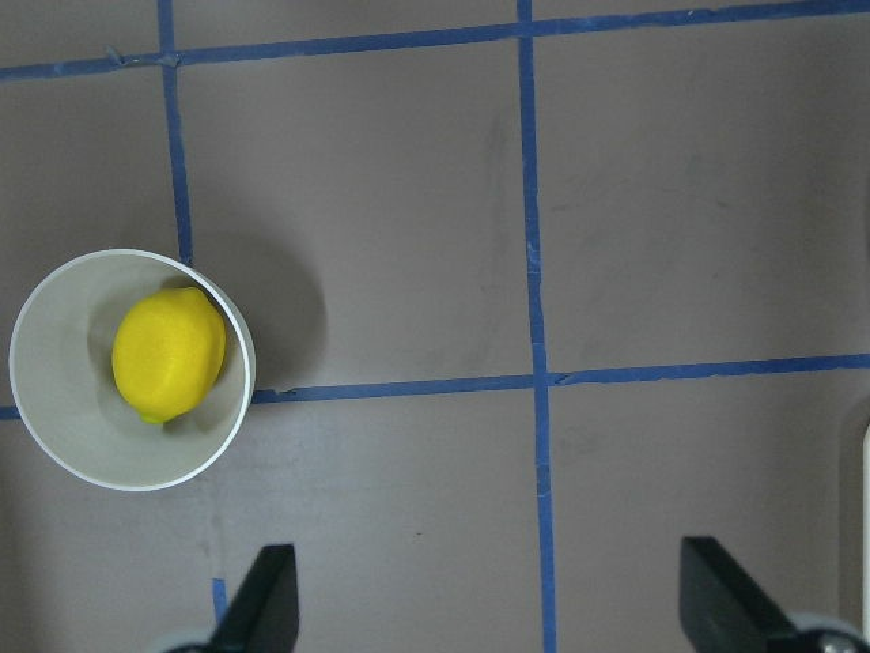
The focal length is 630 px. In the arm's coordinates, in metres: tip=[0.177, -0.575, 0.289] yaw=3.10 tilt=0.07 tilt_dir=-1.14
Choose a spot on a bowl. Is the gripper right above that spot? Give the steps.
Bowl: pixel (82, 441)
Going straight down, the gripper lands at: (468, 385)
Gap right in the image ≈ -0.254 m
Gap up in the image ≈ -0.026 m
Image right, in the arm's axes = (cos(yaw), sin(yaw)) = (cos(3.10), sin(3.10)) = (-0.999, 0.042)
Image up, in the arm's axes = (-sin(yaw), cos(yaw)) = (-0.042, -0.999)
Move = gap right × image right + gap up × image up = -0.254 × (-0.999, 0.042) + (-0.026) × (-0.042, -0.999) = (0.255, 0.015) m
Target = tip + move = (0.177, -0.575) + (0.255, 0.015) = (0.432, -0.560) m
Length of the move = √(0.255² + 0.015²) = 0.255 m
Lined up (within 0.02 m)? 0.255 ≥ 0.02, so no
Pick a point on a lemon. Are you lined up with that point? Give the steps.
Lemon: pixel (169, 353)
Going straight down, the gripper lands at: (468, 385)
Gap right in the image ≈ -0.190 m
Gap up in the image ≈ 0.032 m
Image right, in the arm's axes = (cos(yaw), sin(yaw)) = (cos(3.10), sin(3.10)) = (-0.999, 0.042)
Image up, in the arm's axes = (-sin(yaw), cos(yaw)) = (-0.042, -0.999)
Move = gap right × image right + gap up × image up = -0.190 × (-0.999, 0.042) + 0.032 × (-0.042, -0.999) = (0.188, -0.040) m
Target = tip + move = (0.177, -0.575) + (0.188, -0.040) = (0.365, -0.615) m
Length of the move = √(0.188² + (-0.040)²) = 0.192 m
Lined up (within 0.02 m)? 0.192 ≥ 0.02, so no
